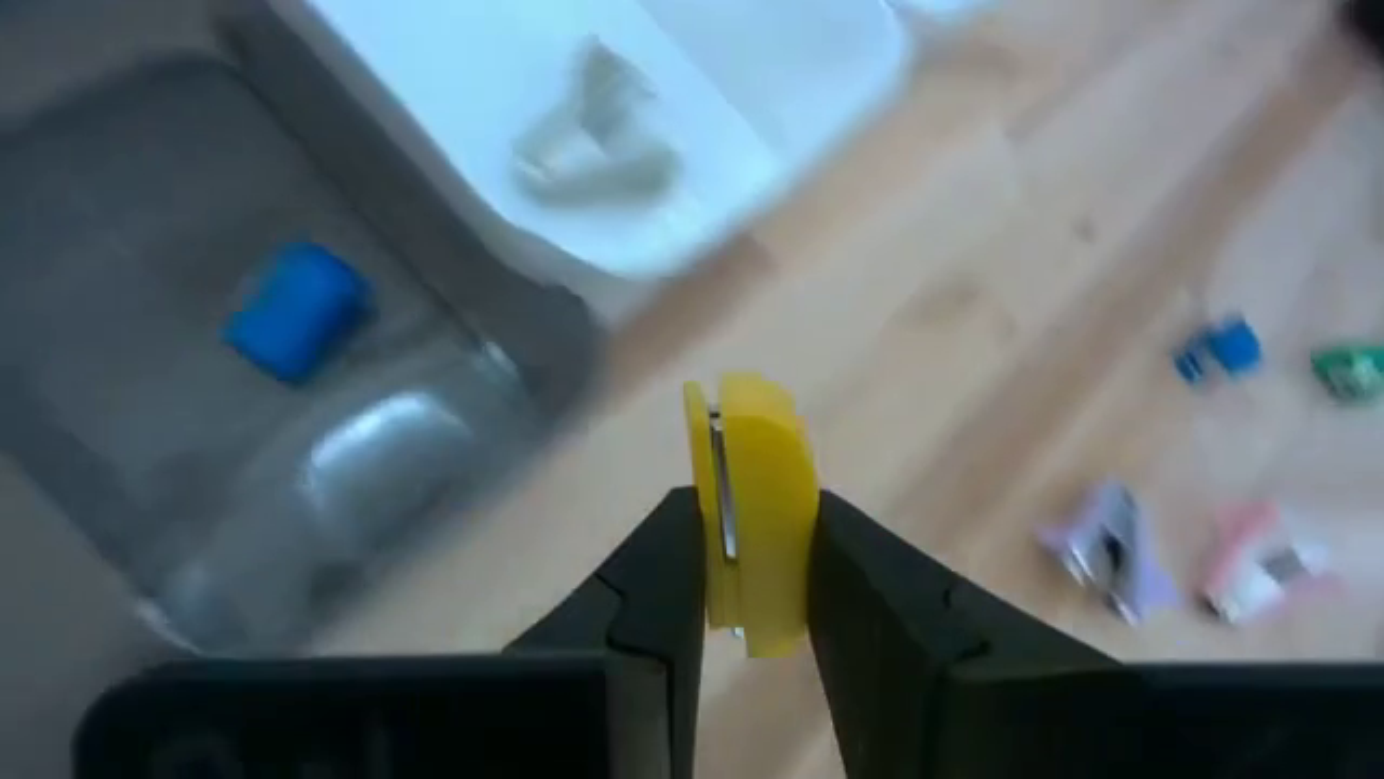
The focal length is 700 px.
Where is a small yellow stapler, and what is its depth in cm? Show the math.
Pixel: (749, 509)
Opposite edges: (701, 520), (815, 508)
Size in the image = √((815 − 701)² + (520 − 508)²) = 115 px
Actual size ≈ 1.5 cm
Depth = focal length × actual size / size in the image = 700 × 1.5 / 115 = 9.1 cm
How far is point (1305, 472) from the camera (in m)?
0.34
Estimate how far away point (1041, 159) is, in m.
0.34
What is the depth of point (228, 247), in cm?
21.7
